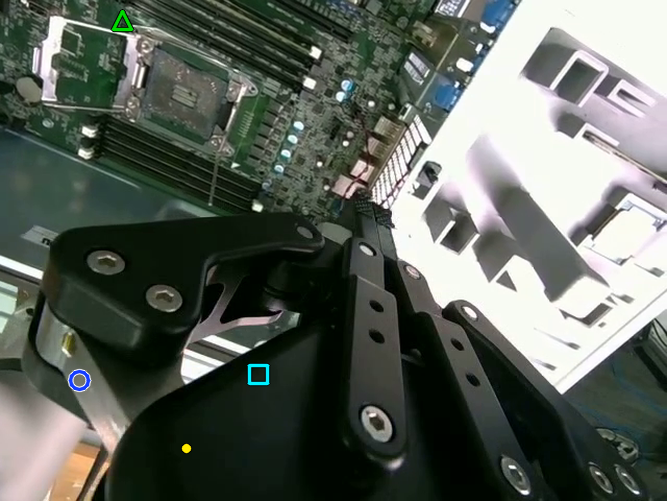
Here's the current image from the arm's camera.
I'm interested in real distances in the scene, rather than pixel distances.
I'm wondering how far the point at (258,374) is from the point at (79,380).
~1.3 in
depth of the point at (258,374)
~2.8 in
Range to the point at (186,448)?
~2.1 in
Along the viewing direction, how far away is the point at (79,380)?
~2.8 in
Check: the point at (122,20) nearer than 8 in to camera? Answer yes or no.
no
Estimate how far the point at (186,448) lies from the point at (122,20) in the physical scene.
~13.6 in
